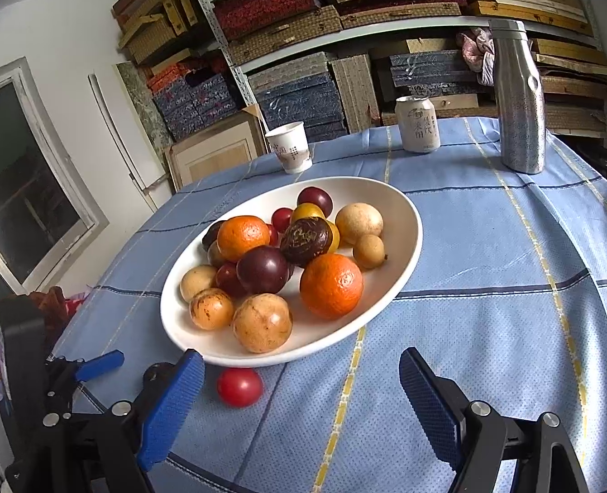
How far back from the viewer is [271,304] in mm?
184

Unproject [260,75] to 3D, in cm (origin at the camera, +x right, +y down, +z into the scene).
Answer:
(-20.9, -86.0, 119.0)

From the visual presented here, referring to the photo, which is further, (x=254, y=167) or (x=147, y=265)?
(x=254, y=167)

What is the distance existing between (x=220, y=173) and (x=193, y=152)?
0.888 metres

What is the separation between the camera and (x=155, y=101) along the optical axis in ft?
4.586

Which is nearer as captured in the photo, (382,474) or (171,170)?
(382,474)

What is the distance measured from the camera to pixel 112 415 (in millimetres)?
58

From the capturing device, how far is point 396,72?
3.313ft

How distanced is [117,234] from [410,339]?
4.924ft

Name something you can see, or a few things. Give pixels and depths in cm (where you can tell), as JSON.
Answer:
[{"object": "tall metal bottle", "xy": [521, 100]}, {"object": "plate", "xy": [412, 249], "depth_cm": 19.3}, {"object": "drink can", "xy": [417, 125], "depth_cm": 37.6}, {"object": "paper cup", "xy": [290, 147], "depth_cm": 46.9}, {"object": "tomato", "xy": [239, 387], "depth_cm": 15.7}]

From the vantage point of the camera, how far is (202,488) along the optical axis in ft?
0.402

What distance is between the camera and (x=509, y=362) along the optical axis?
0.423 ft

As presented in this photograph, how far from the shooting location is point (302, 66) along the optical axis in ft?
3.677

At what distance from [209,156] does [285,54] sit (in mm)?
661

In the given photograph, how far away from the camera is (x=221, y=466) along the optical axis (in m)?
0.136

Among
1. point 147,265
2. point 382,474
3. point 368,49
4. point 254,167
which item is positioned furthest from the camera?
point 368,49

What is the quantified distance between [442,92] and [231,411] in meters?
1.330

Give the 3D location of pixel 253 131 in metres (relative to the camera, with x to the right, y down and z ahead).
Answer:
(-0.242, -0.567, 1.273)
